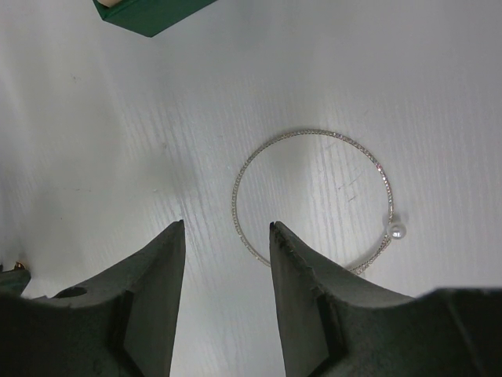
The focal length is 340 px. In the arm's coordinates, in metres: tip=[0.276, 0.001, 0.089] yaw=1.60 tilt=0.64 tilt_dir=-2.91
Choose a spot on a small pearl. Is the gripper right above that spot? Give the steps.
Small pearl: at (396, 229)
Where the gripper would land: (245, 183)
Offset right in the picture ≈ 0.099 m
Offset up in the picture ≈ -0.028 m
Picture right, in the arm's axes = (cos(yaw), sin(yaw)) = (cos(1.60), sin(1.60)) = (-0.029, 1.000)
Picture up, in the arm's axes = (-sin(yaw), cos(yaw)) = (-1.000, -0.029)
Move = offset right × picture right + offset up × picture up = 0.099 × (-0.029, 1.000) + (-0.028) × (-1.000, -0.029) = (0.025, 0.100) m
New position = tip + move = (0.276, 0.001) + (0.025, 0.100) = (0.301, 0.101) m
Length of the move = √(0.025² + 0.100²) = 0.103 m
Lined up (within 0.02 m)? 0.103 ≥ 0.02, so no
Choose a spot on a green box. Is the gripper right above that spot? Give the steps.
Green box: at (144, 16)
Where the gripper would land: (245, 183)
Offset right in the picture ≈ -0.048 m
Offset up in the picture ≈ 0.095 m
Picture right, in the arm's axes = (cos(yaw), sin(yaw)) = (cos(1.60), sin(1.60)) = (-0.029, 1.000)
Picture up, in the arm's axes = (-sin(yaw), cos(yaw)) = (-1.000, -0.029)
Move = offset right × picture right + offset up × picture up = -0.048 × (-0.029, 1.000) + 0.095 × (-1.000, -0.029) = (-0.094, -0.051) m
New position = tip + move = (0.276, 0.001) + (-0.094, -0.051) = (0.182, -0.050) m
Length of the move = √((-0.094)² + (-0.051)²) = 0.107 m
Lined up (within 0.02 m)? 0.107 ≥ 0.02, so no
